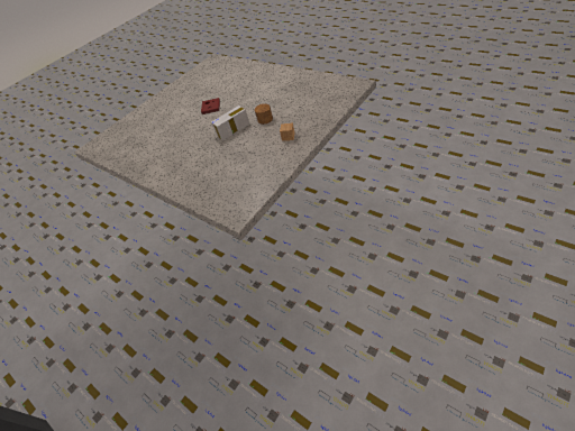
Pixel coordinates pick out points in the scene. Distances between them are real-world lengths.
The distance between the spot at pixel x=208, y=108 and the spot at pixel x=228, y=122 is 20.4 cm.
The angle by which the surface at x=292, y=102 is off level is 0 degrees.
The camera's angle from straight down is 42 degrees.
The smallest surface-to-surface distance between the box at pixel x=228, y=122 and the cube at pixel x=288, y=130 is 13.8 cm.
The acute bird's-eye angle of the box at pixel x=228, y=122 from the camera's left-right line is 40 degrees.
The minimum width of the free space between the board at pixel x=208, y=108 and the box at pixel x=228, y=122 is 12.3 cm.
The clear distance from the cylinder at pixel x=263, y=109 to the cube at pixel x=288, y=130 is 8.4 cm.
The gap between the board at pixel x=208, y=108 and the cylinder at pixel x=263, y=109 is 17.2 cm.
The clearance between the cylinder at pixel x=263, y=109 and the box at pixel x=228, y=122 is 2.6 cm.
